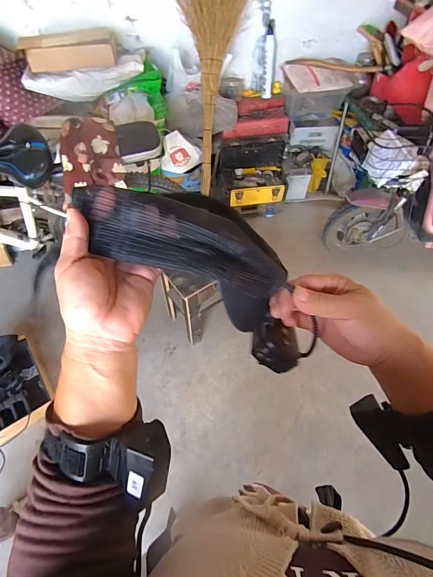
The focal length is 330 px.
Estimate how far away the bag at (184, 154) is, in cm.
171.4
